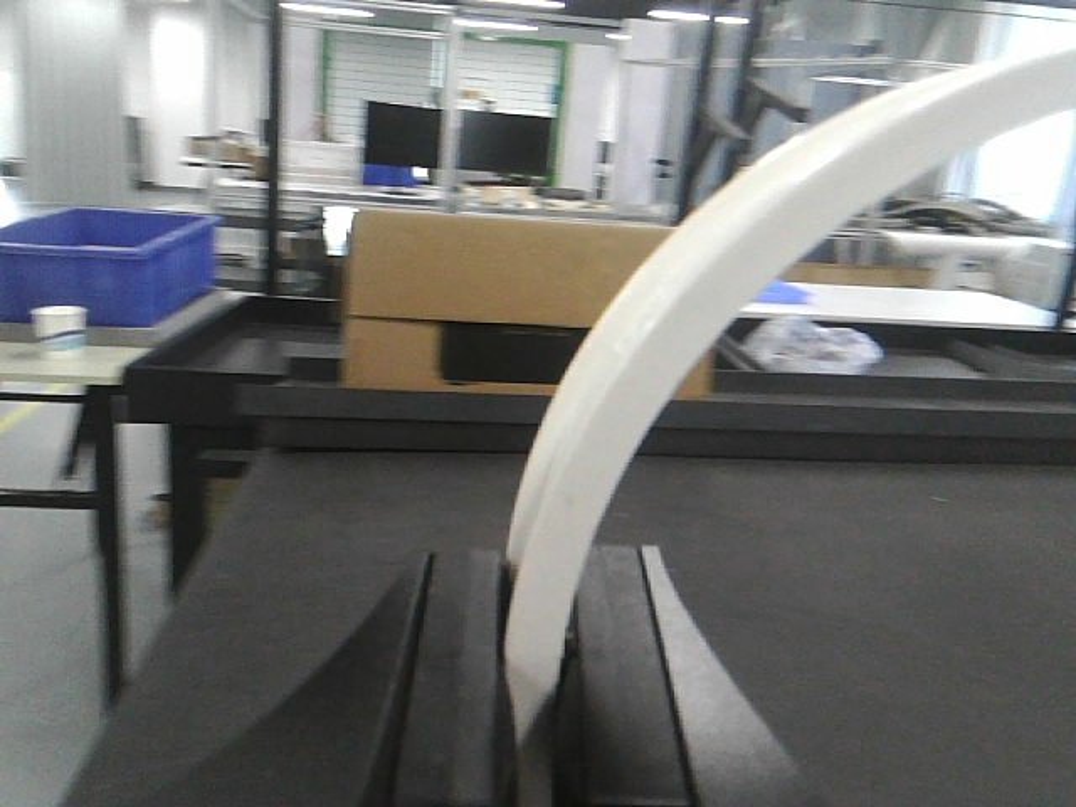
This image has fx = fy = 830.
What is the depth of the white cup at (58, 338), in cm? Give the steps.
True span ≈ 8.5 cm
Opposite edges: (58, 306), (58, 357)
Apparent span = 357 − 306 = 51 px
Depth = focal length × true span / apparent span = 830 × 8.5 / 51 = 138.3 cm
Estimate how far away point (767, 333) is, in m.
1.917
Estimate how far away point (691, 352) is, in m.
0.086
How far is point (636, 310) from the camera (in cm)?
8.9
